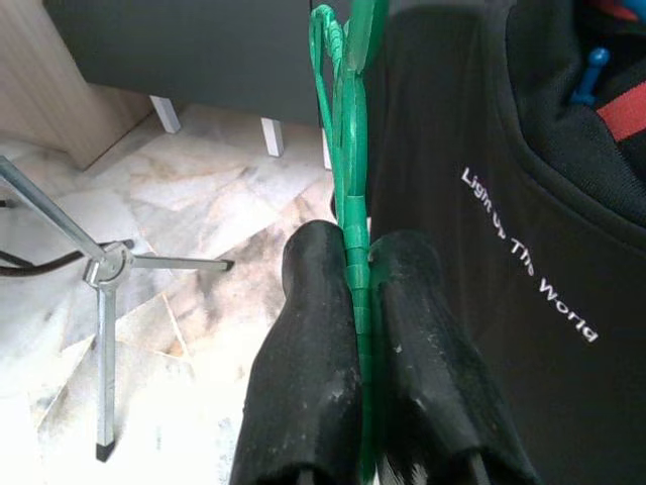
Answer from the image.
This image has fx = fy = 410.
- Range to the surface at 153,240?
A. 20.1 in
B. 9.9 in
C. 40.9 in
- C. 40.9 in
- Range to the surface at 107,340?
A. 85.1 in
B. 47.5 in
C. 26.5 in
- C. 26.5 in
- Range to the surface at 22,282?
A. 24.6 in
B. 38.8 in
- B. 38.8 in
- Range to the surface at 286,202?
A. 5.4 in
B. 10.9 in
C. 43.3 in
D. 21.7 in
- C. 43.3 in
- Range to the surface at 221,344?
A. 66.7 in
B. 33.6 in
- B. 33.6 in
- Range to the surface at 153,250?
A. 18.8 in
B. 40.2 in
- B. 40.2 in
